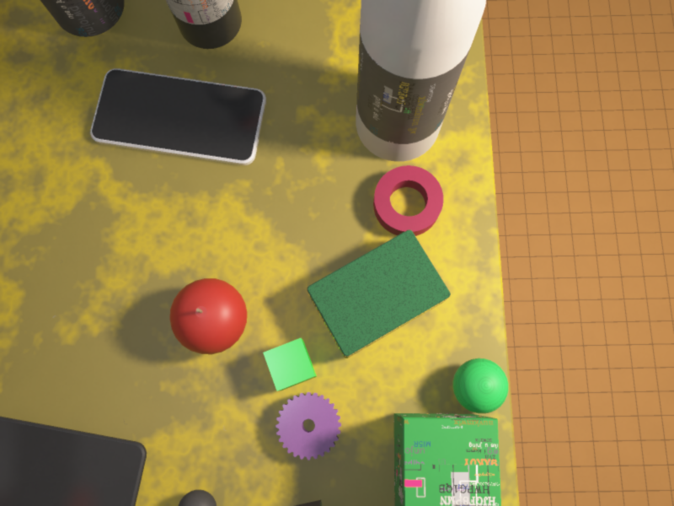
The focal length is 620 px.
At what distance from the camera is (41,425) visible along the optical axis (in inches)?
19.59

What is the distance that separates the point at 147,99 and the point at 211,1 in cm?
10.7

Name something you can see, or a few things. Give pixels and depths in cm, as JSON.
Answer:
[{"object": "block", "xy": [290, 364], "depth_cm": 48.2}, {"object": "phone", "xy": [179, 116], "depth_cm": 55.3}, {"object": "gear", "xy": [303, 437], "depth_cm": 48.3}, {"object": "sponge", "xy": [377, 293], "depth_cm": 48.8}]

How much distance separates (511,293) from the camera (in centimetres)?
123.4

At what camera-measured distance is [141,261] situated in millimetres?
533

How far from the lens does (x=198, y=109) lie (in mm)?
554

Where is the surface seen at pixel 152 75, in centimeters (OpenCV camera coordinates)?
(-16.8, -16.1, 56.2)

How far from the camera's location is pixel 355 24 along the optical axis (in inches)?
22.83

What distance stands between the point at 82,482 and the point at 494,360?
0.344m

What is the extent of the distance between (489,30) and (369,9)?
1095mm

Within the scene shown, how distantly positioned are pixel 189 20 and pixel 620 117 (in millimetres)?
1071

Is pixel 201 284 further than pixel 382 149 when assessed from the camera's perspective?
No

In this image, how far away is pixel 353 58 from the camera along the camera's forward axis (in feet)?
1.878

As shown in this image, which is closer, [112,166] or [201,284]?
[201,284]

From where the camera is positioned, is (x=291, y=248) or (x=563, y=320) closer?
(x=291, y=248)

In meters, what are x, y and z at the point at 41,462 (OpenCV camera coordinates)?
(-0.234, 0.166, 0.490)

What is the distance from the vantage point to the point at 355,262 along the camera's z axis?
49.4 centimetres

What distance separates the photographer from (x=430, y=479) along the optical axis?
1.364 ft
